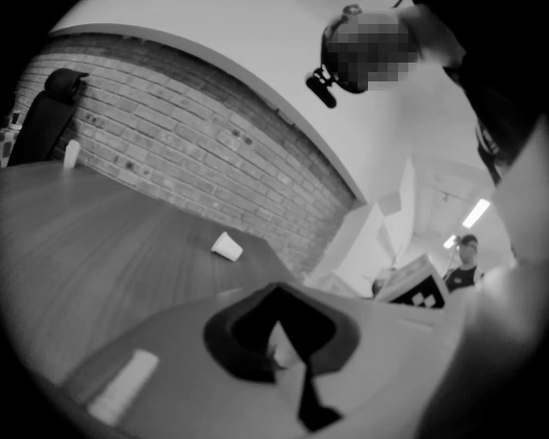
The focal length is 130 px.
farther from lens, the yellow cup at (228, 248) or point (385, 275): Point (385, 275).
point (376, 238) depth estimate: 174.3 centimeters.
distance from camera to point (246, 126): 52.4 centimeters.
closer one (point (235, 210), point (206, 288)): Point (206, 288).
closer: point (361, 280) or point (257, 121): Point (257, 121).
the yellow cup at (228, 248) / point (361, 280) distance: 151.8 centimeters.
